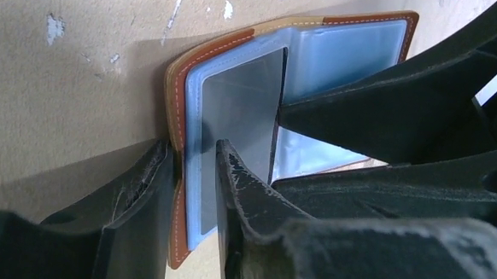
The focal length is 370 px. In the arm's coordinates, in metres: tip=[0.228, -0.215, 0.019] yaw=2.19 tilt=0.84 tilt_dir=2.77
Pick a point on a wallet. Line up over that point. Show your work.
Wallet: at (289, 57)
Going straight down, the gripper lands at: (187, 144)
Offset right in the picture ≈ 0.065 m
Offset up in the picture ≈ 0.022 m
Picture right, in the arm's axes = (cos(yaw), sin(yaw)) = (cos(2.19), sin(2.19)) = (-0.580, 0.814)
Picture up, in the arm's axes = (-sin(yaw), cos(yaw)) = (-0.814, -0.580)
Move = offset right · picture right + offset up · picture up = 0.065 · (-0.580, 0.814) + 0.022 · (-0.814, -0.580) = (-0.056, 0.040) m
Target = tip + move = (0.228, -0.215) + (-0.056, 0.040) = (0.172, -0.175) m
Distance to move = √((-0.056)² + 0.040²) = 0.069 m
Lined up already (within 0.02 m)? 0.069 ≥ 0.02, so no
